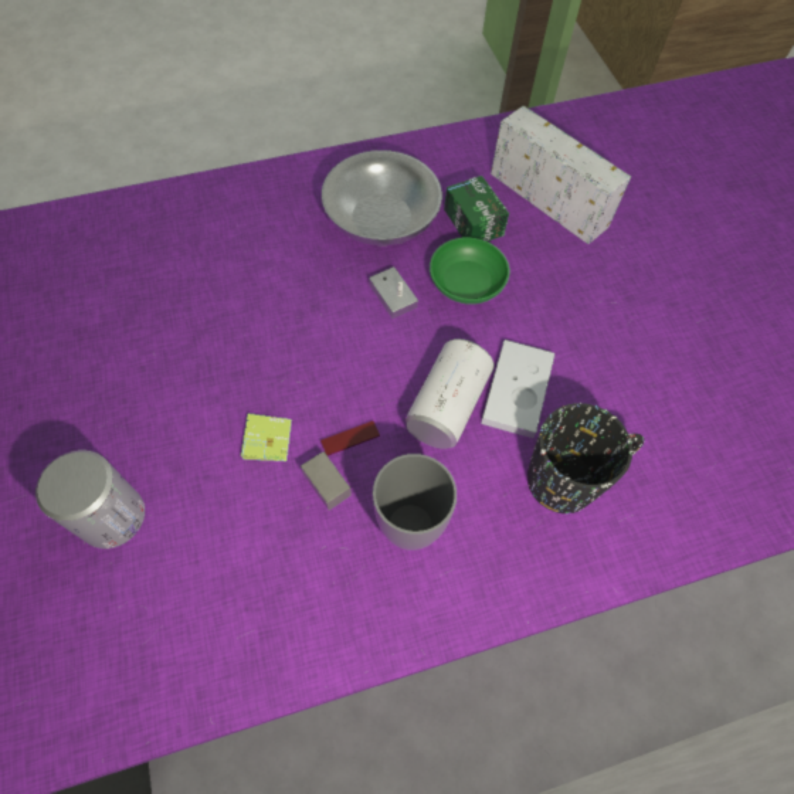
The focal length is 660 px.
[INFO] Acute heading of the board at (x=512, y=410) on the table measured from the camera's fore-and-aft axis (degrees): 15°
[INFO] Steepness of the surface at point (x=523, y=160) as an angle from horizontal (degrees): 90°
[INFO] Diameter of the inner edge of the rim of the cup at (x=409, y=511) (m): 0.08 metres
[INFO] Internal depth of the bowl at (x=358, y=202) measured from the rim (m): 0.04 metres
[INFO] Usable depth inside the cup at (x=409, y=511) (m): 0.11 metres
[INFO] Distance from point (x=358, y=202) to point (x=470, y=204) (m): 0.17 metres
